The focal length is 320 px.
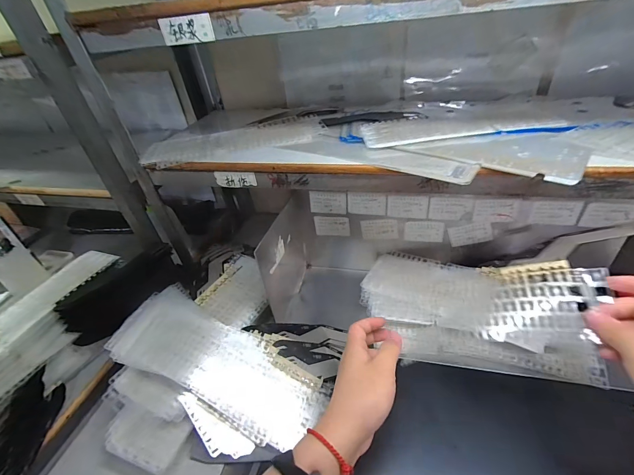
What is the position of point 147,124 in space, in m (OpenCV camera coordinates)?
(-0.394, -0.264, 0.742)

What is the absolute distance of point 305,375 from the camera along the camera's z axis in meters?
0.408

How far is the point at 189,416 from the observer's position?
1.203 feet

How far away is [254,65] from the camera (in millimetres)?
602

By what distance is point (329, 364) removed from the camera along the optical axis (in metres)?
0.424

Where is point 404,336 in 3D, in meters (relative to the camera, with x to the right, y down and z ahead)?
(0.123, 0.139, 0.448)

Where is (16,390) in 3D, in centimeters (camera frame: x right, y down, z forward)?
(-35.8, 18.3, 38.0)

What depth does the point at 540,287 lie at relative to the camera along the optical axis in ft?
1.128

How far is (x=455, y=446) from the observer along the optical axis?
0.351 meters

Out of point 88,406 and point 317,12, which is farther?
point 88,406

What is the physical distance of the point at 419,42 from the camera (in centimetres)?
52.2

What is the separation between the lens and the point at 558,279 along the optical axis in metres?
0.341

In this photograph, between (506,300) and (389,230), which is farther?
(389,230)

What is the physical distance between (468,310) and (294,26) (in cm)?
39.7

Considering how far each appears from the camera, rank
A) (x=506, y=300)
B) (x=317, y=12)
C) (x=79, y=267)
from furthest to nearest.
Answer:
1. (x=79, y=267)
2. (x=506, y=300)
3. (x=317, y=12)

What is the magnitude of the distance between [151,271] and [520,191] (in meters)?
0.551

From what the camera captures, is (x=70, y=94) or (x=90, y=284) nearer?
(x=70, y=94)

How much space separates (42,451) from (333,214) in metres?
0.493

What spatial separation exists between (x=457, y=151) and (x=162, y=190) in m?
0.696

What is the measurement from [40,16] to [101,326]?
0.406 m

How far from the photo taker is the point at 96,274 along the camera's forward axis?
1.541 ft

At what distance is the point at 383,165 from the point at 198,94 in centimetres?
46.1

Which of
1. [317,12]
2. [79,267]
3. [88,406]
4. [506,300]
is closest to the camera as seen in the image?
[317,12]
